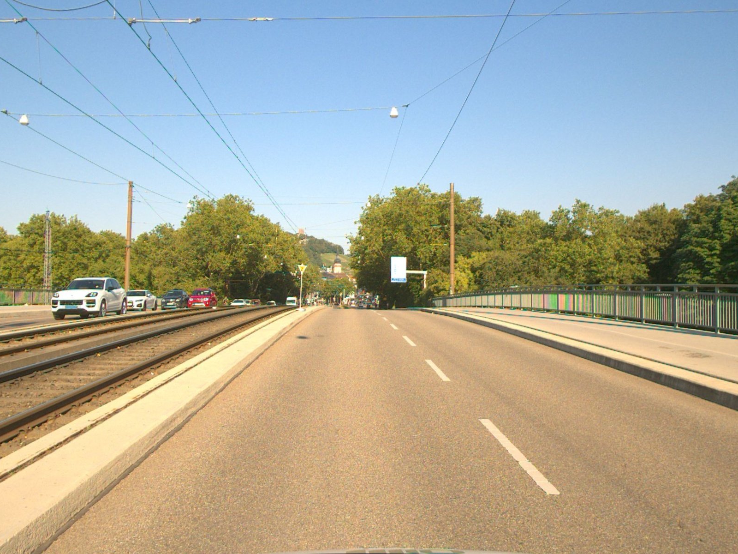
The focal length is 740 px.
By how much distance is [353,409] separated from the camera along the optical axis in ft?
28.3

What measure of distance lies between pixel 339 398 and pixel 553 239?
2787 inches

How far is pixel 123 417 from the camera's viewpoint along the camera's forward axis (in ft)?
23.2

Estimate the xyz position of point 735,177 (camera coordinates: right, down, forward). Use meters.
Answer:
(37.23, -9.58, 75.80)

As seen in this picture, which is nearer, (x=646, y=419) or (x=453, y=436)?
(x=453, y=436)

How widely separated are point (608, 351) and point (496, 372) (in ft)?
10.3

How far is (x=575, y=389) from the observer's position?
34.1 ft

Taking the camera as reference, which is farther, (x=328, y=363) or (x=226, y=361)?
(x=328, y=363)

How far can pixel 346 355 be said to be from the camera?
1431 cm

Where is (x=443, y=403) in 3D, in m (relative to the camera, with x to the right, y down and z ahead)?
(0.91, 1.47, 9.15)

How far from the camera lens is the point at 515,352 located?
616 inches

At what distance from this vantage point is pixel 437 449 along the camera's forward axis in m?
6.73

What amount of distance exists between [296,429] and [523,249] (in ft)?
238

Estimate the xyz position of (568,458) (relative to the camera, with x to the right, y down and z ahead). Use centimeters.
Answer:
(175, 151, 655)

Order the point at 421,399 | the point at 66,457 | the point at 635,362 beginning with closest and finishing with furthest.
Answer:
the point at 66,457
the point at 421,399
the point at 635,362

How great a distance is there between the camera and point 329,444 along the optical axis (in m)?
6.89

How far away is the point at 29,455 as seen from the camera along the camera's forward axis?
559 cm

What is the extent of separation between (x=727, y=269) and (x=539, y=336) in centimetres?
4839

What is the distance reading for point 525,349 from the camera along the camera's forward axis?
16.2 meters

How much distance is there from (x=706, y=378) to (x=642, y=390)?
2.89 ft

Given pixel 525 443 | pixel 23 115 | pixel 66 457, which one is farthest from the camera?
pixel 23 115

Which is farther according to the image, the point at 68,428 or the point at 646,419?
the point at 646,419

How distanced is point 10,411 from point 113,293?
24.5 m
